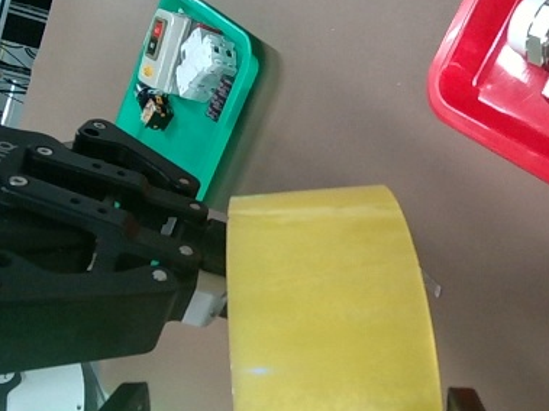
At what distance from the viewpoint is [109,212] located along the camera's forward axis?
19.9 cm

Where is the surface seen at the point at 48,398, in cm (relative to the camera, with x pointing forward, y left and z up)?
(86.7, 33.0, -28.5)

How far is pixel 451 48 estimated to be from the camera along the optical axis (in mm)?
409

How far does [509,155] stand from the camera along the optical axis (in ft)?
1.227

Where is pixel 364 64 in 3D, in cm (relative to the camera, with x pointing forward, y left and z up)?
(52.0, -8.5, 13.3)

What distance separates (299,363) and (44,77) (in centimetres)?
127.6

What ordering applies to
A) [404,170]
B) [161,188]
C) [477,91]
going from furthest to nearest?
[404,170] → [477,91] → [161,188]

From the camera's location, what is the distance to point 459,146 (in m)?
0.427

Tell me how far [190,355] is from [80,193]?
514 millimetres

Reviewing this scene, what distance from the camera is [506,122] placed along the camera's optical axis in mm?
389

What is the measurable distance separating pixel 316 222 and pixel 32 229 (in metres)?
0.094

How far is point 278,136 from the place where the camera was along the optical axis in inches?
24.01

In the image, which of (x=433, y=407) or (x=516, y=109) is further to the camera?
(x=516, y=109)

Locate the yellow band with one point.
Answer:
[328,358]

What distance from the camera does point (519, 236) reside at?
1.250 ft

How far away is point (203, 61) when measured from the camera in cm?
67.5

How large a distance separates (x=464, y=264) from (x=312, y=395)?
31.0cm
